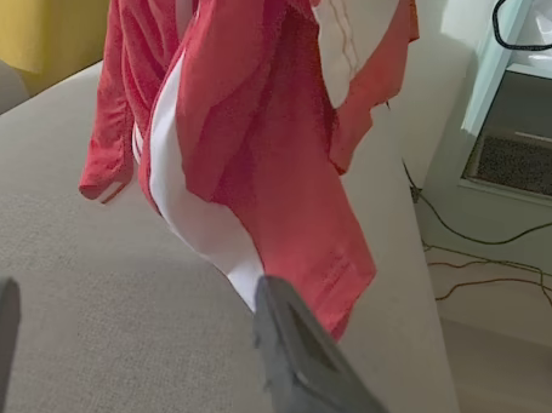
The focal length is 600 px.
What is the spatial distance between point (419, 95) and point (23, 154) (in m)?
1.16

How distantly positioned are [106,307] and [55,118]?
35.6 cm

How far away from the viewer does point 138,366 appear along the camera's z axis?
35.1cm

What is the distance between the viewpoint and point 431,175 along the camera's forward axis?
60.36 inches

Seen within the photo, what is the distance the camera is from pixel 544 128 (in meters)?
1.49

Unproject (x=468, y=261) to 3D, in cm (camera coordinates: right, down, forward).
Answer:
(43.4, 12.7, 148.6)

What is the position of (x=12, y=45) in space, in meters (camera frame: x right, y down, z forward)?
(-0.463, -0.290, 0.995)

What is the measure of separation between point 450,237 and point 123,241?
1225 millimetres

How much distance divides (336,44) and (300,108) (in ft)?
0.09

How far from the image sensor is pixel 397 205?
73.6 centimetres

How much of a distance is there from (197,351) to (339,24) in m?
0.23

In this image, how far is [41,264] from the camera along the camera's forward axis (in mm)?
407

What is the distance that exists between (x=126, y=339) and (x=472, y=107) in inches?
49.88

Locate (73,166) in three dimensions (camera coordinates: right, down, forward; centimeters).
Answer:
(-19.4, -4.0, 55.2)

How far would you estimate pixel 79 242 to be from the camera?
0.44 meters

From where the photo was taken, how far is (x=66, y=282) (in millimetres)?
397

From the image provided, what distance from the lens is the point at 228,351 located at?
1.242ft

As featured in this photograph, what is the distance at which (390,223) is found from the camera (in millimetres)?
669
